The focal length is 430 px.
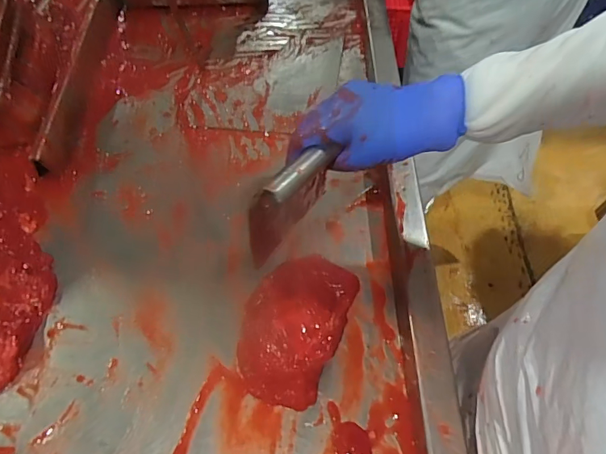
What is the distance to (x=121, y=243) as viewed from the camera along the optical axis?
58.9 cm

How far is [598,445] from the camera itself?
0.558 ft

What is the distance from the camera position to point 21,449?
18.04 inches

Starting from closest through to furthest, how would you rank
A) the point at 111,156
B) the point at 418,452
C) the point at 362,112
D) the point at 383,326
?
1. the point at 362,112
2. the point at 418,452
3. the point at 383,326
4. the point at 111,156

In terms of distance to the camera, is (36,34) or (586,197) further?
(586,197)

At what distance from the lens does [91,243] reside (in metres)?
0.587

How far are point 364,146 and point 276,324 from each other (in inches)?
8.54

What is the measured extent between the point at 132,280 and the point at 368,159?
0.352 meters

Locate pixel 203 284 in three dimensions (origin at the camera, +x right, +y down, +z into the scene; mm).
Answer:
(-128, 74, 548)

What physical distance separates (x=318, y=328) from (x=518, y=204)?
1.280 meters

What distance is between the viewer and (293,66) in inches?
28.70

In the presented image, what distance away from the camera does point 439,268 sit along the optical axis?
1.368 m

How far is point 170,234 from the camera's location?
58.9 cm

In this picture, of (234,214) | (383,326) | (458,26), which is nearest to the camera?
(383,326)

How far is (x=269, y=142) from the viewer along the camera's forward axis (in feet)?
2.106

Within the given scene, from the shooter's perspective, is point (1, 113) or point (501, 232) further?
point (501, 232)

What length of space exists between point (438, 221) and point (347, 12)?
0.859 meters

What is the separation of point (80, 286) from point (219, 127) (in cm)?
30.7

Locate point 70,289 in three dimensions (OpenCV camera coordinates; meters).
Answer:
(-0.300, 0.080, 0.551)

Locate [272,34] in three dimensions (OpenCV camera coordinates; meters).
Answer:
(-0.056, -0.349, 0.775)

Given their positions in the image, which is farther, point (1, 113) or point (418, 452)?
point (1, 113)

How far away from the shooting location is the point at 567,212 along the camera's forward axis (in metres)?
1.479

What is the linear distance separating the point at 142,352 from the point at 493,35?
2.730ft
